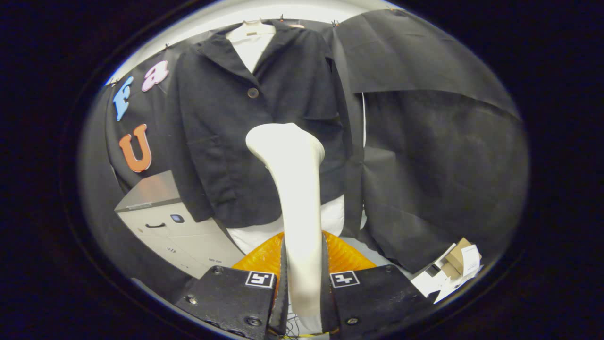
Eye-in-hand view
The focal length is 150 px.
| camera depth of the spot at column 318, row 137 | 33.9 centimetres |
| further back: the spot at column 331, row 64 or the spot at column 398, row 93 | the spot at column 398, row 93 |
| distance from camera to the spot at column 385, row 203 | 92.5 centimetres |
